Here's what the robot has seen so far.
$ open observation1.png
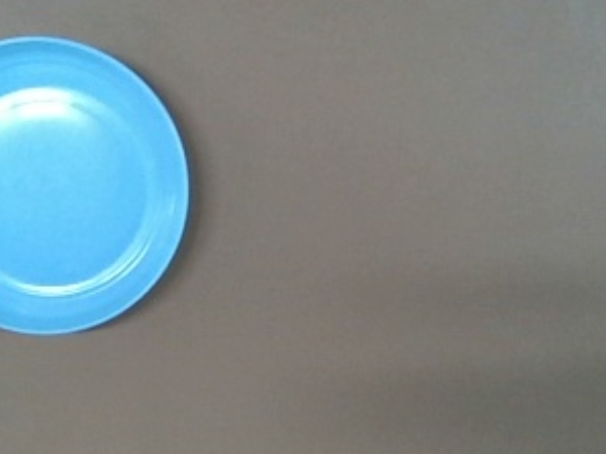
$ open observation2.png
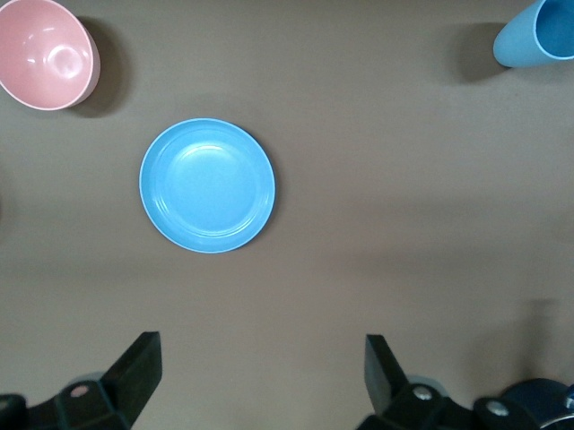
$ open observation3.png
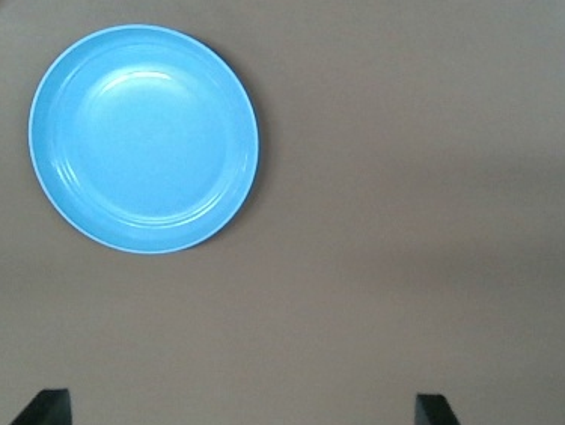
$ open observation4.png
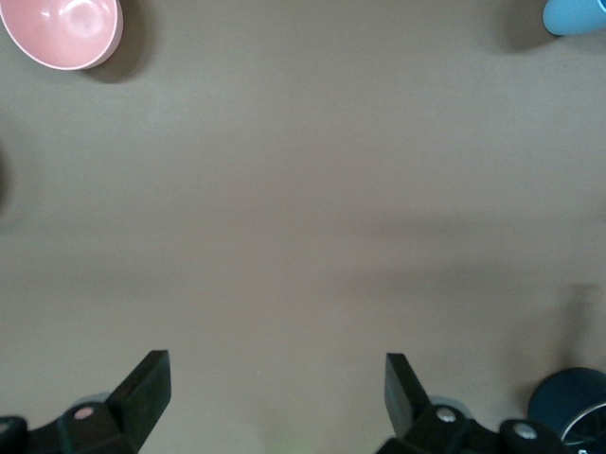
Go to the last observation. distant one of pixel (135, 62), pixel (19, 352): pixel (19, 352)
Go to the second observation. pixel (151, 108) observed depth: 50.1 cm
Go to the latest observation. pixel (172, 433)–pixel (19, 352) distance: 27.7 cm
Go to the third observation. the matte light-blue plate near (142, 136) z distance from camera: 51.1 cm
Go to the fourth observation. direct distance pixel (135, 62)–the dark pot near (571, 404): 77.5 cm
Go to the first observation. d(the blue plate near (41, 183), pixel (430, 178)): 26.3 cm
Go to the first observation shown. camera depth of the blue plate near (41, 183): 52.0 cm
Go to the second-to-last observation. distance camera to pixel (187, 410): 58.7 cm
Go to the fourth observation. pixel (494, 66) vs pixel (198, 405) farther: pixel (198, 405)
